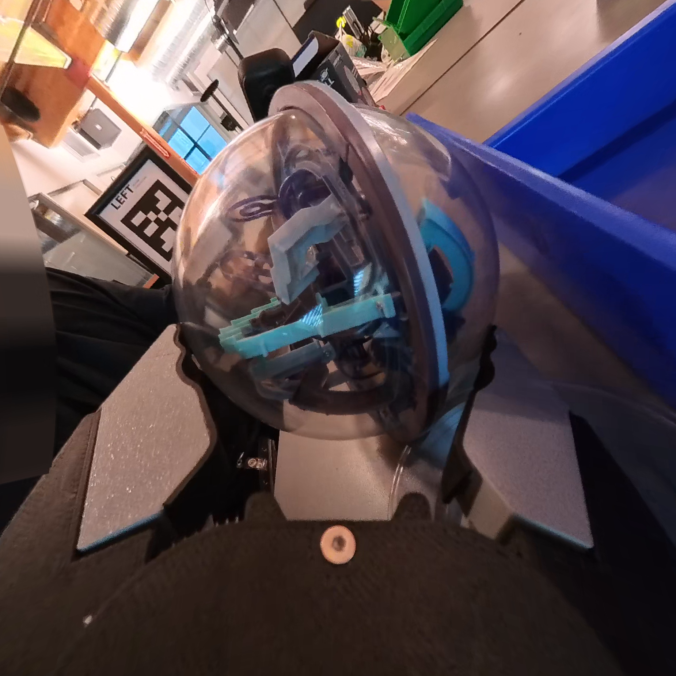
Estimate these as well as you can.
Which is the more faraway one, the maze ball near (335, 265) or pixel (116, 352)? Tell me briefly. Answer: Pixel (116, 352), by depth.
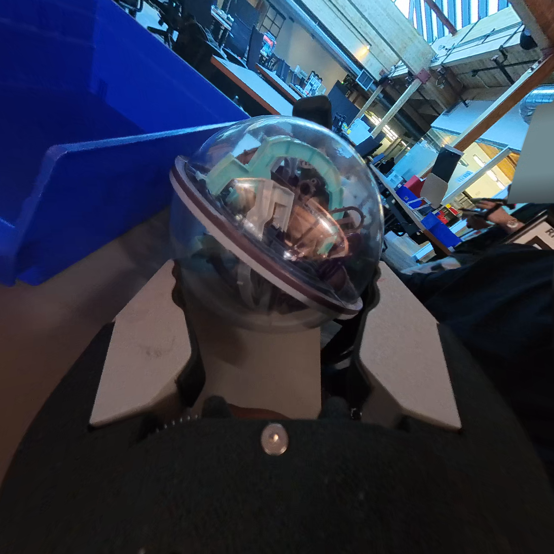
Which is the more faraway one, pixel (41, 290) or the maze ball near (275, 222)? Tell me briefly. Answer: Pixel (41, 290), by depth.
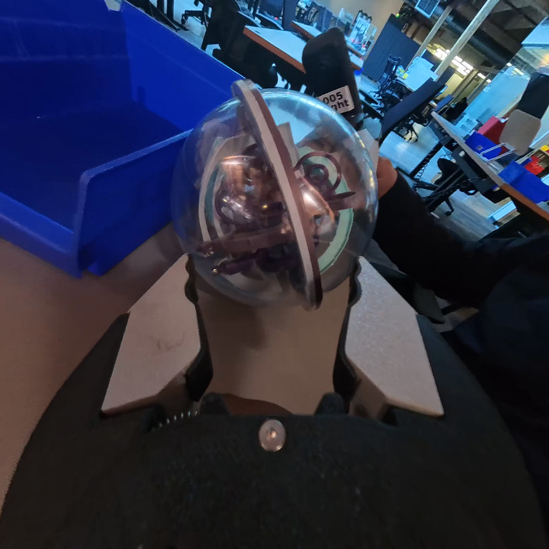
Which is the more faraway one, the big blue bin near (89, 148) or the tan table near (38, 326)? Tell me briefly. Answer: The big blue bin, by depth.
